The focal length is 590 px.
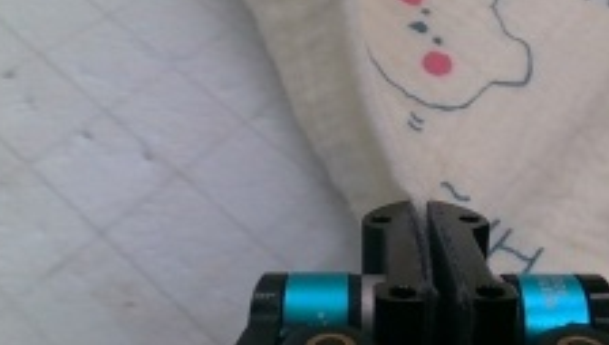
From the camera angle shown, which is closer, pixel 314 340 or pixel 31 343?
pixel 314 340

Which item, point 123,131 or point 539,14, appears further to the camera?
point 539,14

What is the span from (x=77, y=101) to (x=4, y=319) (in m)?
0.052

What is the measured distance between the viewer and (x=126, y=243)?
4.74 inches

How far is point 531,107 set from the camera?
5.75 inches

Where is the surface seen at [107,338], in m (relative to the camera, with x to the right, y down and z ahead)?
(-0.036, 0.030, 0.109)

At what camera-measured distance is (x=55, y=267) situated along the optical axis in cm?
11.7

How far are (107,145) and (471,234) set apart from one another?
0.083 meters

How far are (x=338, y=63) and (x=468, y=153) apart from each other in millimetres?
39

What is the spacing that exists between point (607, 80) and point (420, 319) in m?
0.113

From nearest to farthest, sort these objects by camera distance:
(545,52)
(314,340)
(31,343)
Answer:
(314,340) → (31,343) → (545,52)

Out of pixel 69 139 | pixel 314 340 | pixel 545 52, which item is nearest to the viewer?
pixel 314 340

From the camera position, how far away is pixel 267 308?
0.081 meters

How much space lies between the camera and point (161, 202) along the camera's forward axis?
0.414ft

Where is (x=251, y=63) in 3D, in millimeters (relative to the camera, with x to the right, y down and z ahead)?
(-12, -26, 149)

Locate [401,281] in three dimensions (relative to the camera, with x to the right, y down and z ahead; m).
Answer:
(0.013, 0.015, 0.077)

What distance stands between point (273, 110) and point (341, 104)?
0.026 metres

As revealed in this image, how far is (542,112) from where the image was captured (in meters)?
0.145

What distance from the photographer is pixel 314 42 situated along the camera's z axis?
0.419 feet

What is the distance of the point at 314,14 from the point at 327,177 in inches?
1.40

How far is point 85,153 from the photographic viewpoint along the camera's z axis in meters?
0.132

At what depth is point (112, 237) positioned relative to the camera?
0.398ft

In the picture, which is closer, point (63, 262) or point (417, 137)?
point (63, 262)
